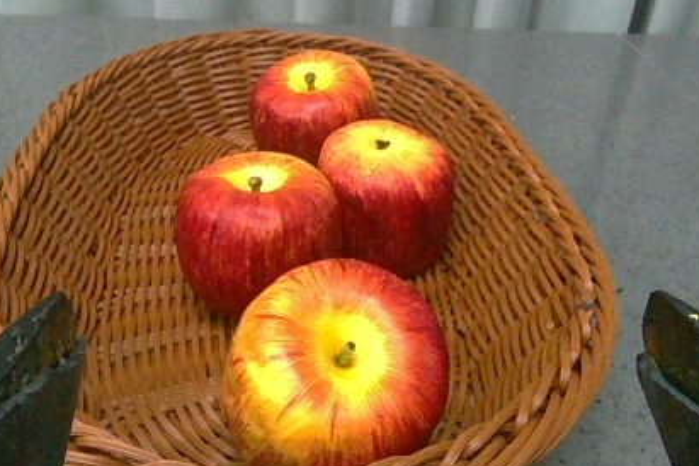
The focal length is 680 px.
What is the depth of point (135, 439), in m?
0.238
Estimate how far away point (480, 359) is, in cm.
26.9
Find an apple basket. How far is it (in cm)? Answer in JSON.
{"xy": [73, 221], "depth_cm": 32.0}
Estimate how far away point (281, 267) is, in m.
0.257
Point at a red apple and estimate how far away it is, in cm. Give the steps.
Position in the image: (259, 213)
Endpoints: (180, 267), (323, 178)
Apparent span = sqrt((323 - 180)^2 + (267 - 178)^2) = 168 px
Real span ≈ 6.9 cm
Distance from the camera = focal length * real span / apparent span = 680 * 6.9 / 168 = 27.9 cm
